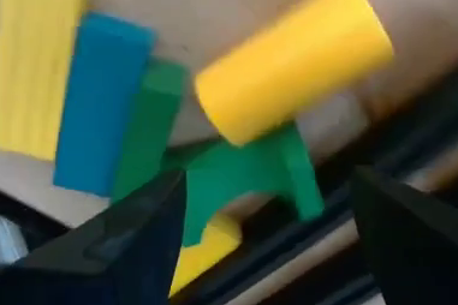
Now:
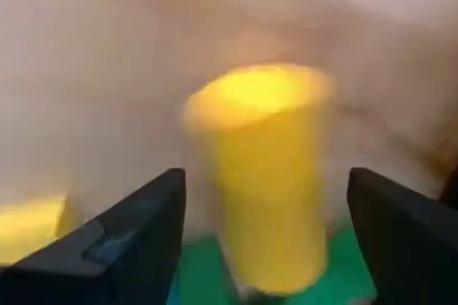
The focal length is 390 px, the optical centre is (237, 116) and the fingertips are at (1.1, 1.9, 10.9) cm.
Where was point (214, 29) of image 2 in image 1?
out of view
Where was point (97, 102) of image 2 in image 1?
out of view
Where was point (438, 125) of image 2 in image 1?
[388, 78]
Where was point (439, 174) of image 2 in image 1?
[365, 117]
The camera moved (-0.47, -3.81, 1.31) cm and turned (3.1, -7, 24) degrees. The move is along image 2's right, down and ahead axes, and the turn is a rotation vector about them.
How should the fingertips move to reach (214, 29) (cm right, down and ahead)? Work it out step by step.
Same point in image 1: out of view, so can't triangulate
Estimated depth ≈ 10.4 cm
Right of the camera = (x − centre x) × depth / focal length = (214 − 237) × 10.4 / 390 = -0.6 cm
Down from the camera = (y − centre y) × depth / focal length = (29 − 116) × 10.4 / 390 = -2.3 cm
From the fingertips = (right, down, depth) − fingertips = (-0.6, -2.3, 10.4) − (1.1, 1.9, 10.9) = (-1.7, -4.2, -0.5) cm
Is that point where the fingertips would close? no
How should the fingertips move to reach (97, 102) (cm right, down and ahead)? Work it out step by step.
Same point in image 1: out of view, so can't triangulate
Estimated depth ≈ 10.9 cm
Right of the camera = (x − centre x) × depth / focal length = (97 − 237) × 10.9 / 390 = -3.9 cm
Down from the camera = (y − centre y) × depth / focal length = (102 − 116) × 10.9 / 390 = -0.4 cm
From the fingertips = (right, down, depth) − fingertips = (-3.9, -0.4, 10.9) − (1.1, 1.9, 10.9) = (-5.0, -2.3, 0.0) cm
Is that point where the fingertips would close? no
